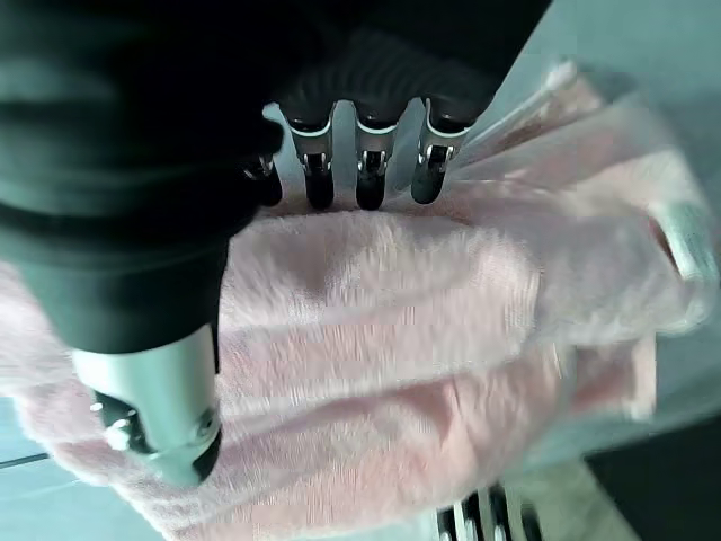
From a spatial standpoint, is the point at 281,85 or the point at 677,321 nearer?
the point at 281,85

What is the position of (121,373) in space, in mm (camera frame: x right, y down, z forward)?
(-39, 15, 63)

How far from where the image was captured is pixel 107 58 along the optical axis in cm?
4.0

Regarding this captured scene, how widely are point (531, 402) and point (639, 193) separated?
0.450ft

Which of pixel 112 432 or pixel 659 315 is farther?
pixel 659 315

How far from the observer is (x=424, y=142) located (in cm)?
13.3

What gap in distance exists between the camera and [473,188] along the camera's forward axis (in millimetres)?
173

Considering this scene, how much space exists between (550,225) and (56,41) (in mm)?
191

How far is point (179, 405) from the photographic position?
72mm

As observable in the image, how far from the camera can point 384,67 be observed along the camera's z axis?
69mm

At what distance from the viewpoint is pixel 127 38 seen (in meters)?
0.040

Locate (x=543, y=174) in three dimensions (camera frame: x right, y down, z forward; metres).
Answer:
(0.101, -0.057, 0.180)

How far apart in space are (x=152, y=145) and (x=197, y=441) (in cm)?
6.3

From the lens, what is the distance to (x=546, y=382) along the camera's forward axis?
0.236m

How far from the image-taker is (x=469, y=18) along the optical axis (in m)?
0.061

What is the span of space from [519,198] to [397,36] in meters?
0.140

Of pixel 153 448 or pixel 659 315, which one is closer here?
pixel 153 448

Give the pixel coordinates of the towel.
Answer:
[383, 337]
